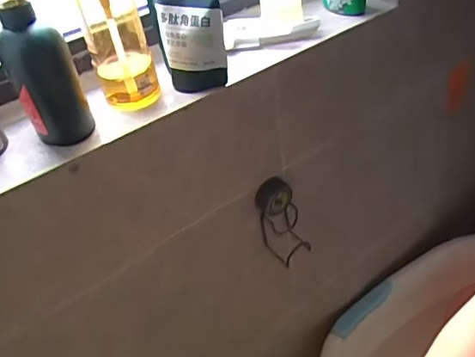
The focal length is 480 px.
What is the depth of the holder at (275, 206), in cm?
81.8
